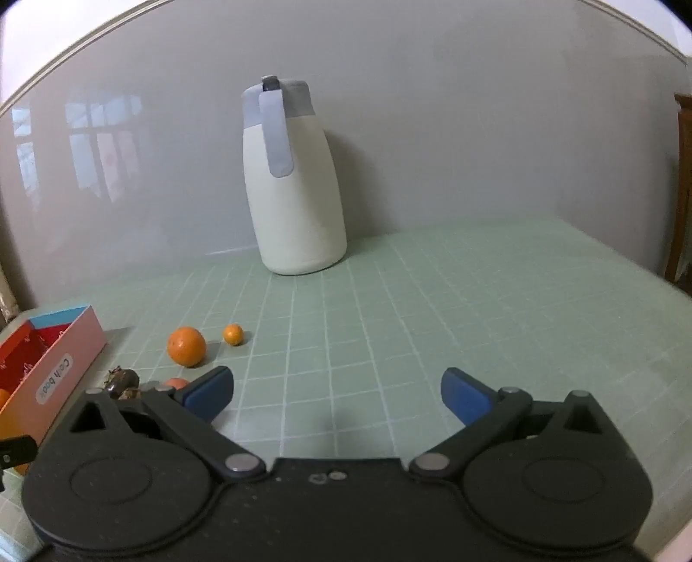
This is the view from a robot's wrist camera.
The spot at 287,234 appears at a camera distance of 41.5 cm.
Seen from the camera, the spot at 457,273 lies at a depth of 38.2 cm.
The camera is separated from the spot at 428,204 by 53.2 cm.
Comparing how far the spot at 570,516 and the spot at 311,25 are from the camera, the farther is the spot at 311,25.
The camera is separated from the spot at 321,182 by 39.9 cm.
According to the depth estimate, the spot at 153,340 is 34.5 cm from the camera.
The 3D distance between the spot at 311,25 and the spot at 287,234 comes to 36.1 cm.
